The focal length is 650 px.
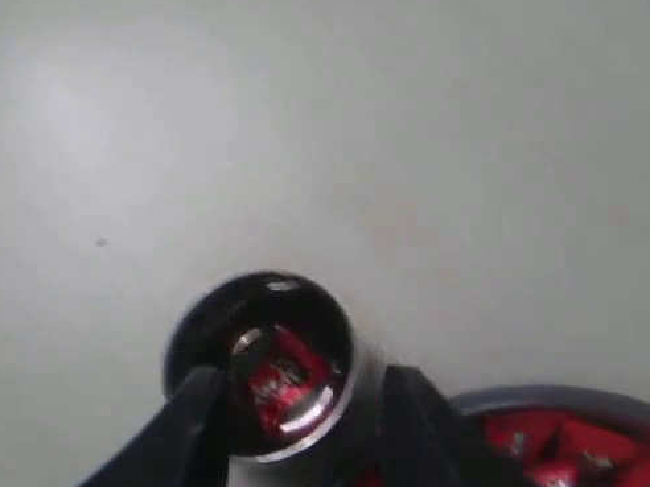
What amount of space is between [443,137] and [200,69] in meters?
0.132

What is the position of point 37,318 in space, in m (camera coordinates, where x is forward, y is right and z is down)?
(0.307, -0.136, 0.036)

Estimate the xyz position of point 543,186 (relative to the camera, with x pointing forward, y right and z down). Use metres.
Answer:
(0.310, 0.103, -0.027)

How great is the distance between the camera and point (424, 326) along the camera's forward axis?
29.5 centimetres

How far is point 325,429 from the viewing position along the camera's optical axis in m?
0.213

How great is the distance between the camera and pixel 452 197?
312 millimetres

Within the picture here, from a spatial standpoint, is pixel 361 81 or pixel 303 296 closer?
pixel 303 296

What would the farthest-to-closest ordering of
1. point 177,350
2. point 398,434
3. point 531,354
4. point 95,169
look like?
point 95,169
point 531,354
point 177,350
point 398,434

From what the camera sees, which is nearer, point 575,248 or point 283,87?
point 575,248

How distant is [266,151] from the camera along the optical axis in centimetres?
32.5

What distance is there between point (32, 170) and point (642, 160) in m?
0.298

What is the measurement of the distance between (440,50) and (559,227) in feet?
0.355

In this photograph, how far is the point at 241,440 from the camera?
0.754ft

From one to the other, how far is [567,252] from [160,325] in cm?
19.0

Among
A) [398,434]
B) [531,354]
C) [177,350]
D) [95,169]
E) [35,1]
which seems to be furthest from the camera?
[35,1]

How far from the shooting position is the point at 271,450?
22.3 cm

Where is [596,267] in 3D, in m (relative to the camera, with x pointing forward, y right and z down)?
(0.298, 0.122, 0.011)

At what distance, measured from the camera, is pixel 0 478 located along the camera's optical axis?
11.27 inches

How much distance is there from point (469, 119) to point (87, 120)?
19.5 centimetres

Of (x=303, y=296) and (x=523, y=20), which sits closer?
(x=303, y=296)

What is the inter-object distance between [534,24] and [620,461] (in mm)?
211

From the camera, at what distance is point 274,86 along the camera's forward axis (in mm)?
335

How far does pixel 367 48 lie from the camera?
0.338 metres
